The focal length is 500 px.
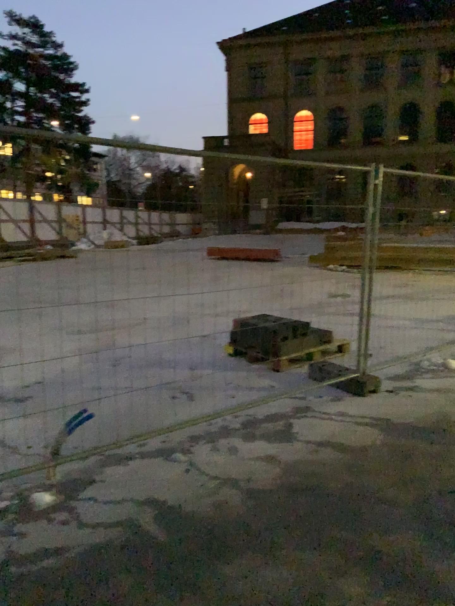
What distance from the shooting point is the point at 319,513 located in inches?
104

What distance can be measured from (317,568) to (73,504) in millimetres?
1300

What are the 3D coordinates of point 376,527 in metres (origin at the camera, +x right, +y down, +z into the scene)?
(0.76, 1.17, 2.53)

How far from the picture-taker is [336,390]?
4.48m

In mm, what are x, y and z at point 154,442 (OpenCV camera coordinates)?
(-492, 995, 3406)

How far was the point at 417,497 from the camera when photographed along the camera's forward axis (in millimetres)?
2812

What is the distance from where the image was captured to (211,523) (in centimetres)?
254

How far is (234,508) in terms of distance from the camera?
2668mm

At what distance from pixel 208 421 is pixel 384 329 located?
83.5 inches

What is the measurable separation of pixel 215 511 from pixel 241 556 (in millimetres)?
368

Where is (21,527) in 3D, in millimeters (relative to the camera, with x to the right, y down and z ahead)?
(-1004, 1134, 2453)

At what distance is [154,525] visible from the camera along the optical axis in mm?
2514

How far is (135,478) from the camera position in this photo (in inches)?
116

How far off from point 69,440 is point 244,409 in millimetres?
1365

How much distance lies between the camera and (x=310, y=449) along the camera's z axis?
3.37m

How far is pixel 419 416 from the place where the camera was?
394cm
